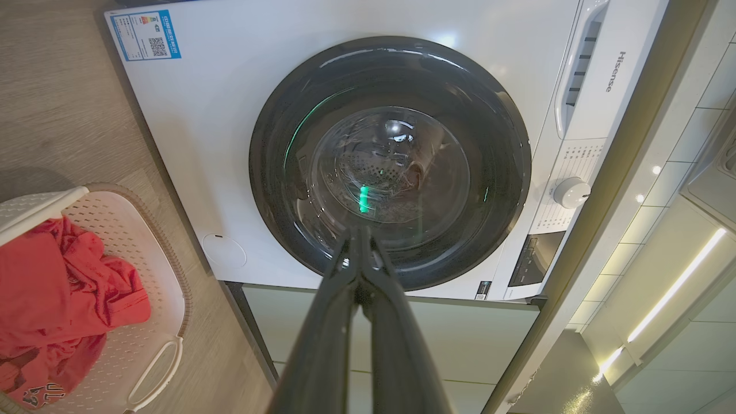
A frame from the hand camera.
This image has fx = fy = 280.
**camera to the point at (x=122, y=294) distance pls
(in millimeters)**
426 millimeters.

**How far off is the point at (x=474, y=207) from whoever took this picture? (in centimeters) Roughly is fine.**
50 centimeters.

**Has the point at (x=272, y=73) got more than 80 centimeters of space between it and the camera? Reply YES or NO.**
NO.

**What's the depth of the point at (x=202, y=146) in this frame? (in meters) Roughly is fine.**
0.53 meters.

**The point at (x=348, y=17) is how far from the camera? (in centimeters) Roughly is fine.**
38 centimeters.

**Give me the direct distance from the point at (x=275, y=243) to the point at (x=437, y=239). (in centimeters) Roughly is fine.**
35 centimeters.

